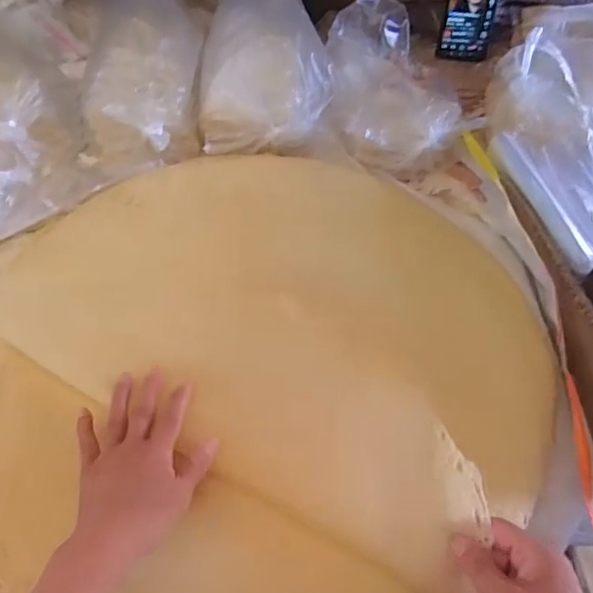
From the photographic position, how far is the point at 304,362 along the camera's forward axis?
487mm

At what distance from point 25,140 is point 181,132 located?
0.199 m

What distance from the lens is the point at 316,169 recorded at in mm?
711

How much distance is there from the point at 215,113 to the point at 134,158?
12.1 cm

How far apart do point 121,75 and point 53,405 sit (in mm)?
419

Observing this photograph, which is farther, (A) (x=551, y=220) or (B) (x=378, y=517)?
(A) (x=551, y=220)

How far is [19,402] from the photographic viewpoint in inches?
18.04

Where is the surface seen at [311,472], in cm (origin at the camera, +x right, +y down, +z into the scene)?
(1.2, 14.8, 43.5)

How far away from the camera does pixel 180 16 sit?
2.513 ft

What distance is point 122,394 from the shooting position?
0.444 metres

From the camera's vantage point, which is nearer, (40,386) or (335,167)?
(40,386)

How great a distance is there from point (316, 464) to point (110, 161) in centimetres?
49.7

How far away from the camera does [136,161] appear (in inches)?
26.66

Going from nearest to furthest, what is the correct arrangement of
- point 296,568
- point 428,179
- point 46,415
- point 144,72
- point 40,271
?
point 296,568, point 46,415, point 40,271, point 144,72, point 428,179

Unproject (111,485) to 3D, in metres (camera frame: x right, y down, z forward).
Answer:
(-0.139, 0.142, 0.375)

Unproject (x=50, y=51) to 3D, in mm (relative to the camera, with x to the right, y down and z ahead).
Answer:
(-423, -421, 877)

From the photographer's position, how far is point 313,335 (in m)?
0.511

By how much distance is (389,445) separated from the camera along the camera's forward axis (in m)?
0.440

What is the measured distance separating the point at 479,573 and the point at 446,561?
32 millimetres

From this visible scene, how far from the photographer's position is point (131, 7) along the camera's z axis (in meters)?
0.710

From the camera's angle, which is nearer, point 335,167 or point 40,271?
point 40,271

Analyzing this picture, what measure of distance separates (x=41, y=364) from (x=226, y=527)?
9.34 inches

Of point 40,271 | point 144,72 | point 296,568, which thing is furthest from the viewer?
point 144,72
